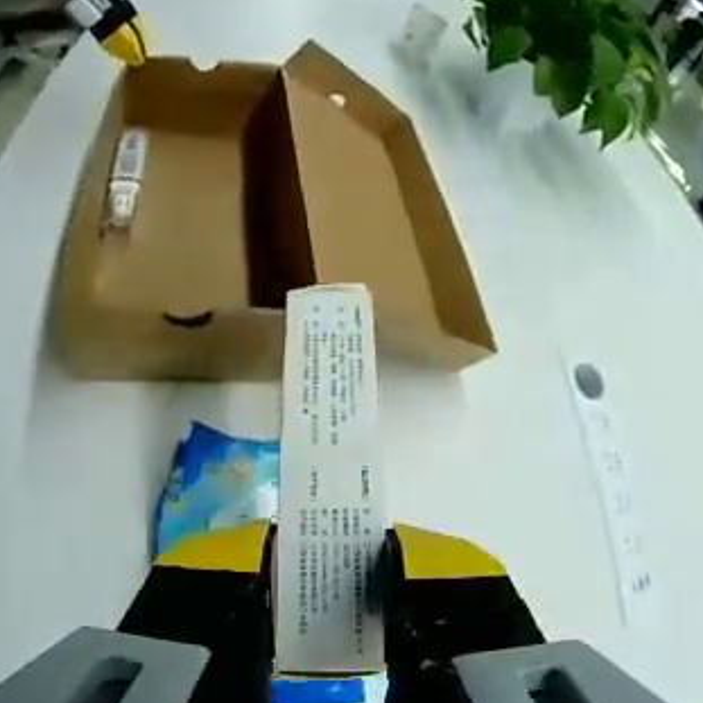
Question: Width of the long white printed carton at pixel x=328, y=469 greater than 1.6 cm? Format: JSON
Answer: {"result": true}

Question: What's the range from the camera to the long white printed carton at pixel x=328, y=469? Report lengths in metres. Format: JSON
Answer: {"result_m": 0.116}

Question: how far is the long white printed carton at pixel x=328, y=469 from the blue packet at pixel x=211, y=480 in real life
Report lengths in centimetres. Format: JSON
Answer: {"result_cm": 16.3}

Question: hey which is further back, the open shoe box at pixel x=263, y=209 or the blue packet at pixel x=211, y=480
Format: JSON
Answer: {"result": "open shoe box"}

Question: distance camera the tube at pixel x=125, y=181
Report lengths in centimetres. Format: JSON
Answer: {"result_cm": 36.5}

